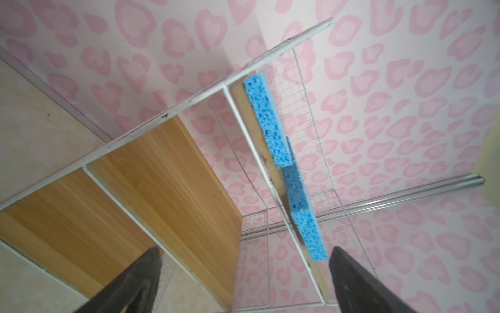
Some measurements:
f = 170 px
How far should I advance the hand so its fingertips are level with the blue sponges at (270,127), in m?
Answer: 0.074 meters
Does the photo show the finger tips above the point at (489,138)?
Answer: no
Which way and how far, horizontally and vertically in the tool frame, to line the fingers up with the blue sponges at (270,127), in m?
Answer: right: 0.024 meters and up: 0.044 meters
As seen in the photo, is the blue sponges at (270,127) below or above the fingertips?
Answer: above
